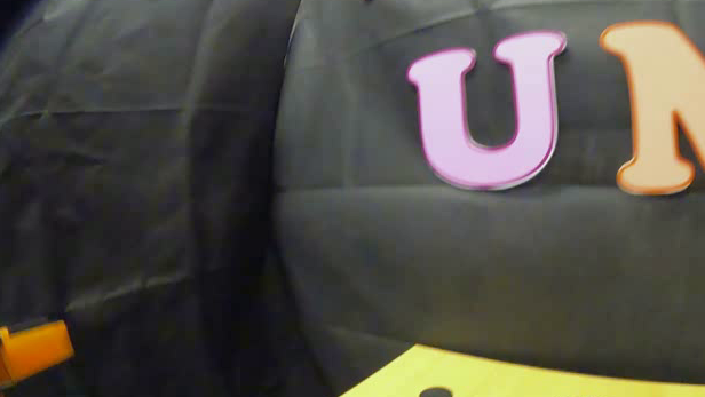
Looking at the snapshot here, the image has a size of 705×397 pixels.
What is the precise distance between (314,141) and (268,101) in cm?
22.5

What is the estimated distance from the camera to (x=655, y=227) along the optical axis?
41.4cm

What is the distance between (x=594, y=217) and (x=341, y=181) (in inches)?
20.46

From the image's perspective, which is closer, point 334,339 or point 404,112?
point 404,112

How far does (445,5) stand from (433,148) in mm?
345

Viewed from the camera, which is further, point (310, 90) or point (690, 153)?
point (310, 90)

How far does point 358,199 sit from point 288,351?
546 mm

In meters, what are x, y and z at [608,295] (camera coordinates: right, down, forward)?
(0.387, 0.157, 0.460)

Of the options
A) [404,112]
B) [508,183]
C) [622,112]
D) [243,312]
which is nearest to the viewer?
[622,112]

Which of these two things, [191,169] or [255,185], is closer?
[191,169]

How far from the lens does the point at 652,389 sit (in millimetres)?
356

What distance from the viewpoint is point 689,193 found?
378 mm

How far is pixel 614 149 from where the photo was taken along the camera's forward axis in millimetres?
459

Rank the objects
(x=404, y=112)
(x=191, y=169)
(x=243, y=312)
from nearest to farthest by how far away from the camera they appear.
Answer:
(x=404, y=112) → (x=191, y=169) → (x=243, y=312)

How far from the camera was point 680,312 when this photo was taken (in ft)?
1.232

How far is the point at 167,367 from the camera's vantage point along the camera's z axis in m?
0.747

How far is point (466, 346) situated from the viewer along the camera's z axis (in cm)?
64.0

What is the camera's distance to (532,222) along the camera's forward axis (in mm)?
549

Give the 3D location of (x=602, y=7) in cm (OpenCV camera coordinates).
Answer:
(35.6, -40.1, 46.0)

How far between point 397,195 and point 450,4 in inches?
17.86

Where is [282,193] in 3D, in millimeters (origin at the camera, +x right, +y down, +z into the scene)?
(-184, -20, 979)

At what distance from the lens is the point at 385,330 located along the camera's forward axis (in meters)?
0.775

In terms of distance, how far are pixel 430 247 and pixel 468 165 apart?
0.612 feet
